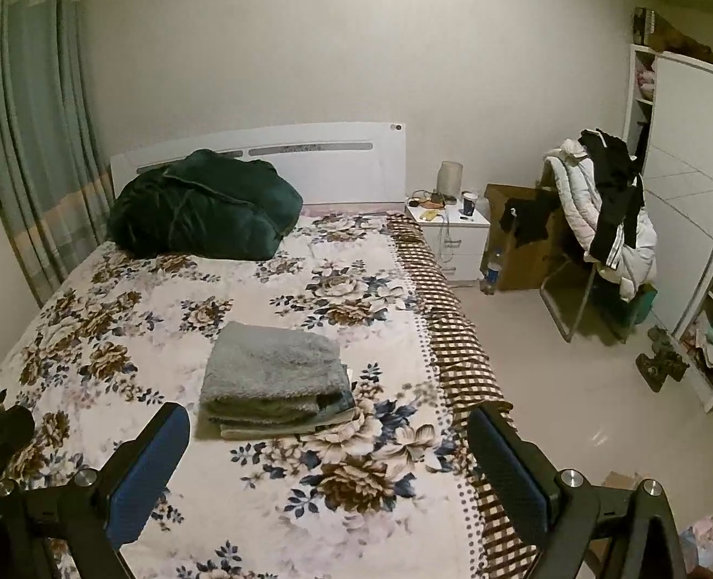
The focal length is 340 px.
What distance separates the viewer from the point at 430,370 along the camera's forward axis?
89.0 cm

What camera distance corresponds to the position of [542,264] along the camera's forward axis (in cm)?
201.6

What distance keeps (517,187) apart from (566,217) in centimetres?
58.0

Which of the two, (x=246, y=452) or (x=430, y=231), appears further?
(x=430, y=231)

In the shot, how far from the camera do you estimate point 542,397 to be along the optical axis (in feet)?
4.725

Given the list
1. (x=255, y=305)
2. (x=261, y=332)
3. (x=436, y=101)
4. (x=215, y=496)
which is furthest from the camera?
(x=436, y=101)

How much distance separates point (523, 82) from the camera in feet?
5.385

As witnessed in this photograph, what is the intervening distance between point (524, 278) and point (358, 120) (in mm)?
1461

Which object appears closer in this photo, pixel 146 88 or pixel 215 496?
pixel 215 496

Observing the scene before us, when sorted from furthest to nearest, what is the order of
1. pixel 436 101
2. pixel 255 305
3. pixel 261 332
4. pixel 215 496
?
1. pixel 436 101
2. pixel 255 305
3. pixel 261 332
4. pixel 215 496

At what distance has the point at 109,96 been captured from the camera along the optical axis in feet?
4.467

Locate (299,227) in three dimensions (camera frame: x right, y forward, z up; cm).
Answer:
(-27.5, 161.3, 30.7)

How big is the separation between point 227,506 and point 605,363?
208.2cm

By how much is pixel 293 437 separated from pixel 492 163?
6.677 ft

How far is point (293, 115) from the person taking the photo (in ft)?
5.515

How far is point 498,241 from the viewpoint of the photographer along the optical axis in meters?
1.977

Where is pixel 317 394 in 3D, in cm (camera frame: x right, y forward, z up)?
(-7.8, 66.5, -21.6)

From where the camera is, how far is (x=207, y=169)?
1457mm

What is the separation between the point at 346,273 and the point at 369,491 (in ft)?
2.731

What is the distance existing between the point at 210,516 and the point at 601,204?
6.907 feet

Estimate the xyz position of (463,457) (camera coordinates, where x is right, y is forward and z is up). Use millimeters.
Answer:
(254, 672, -380)

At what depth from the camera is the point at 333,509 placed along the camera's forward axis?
1.894 ft

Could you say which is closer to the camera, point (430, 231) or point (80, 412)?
point (80, 412)
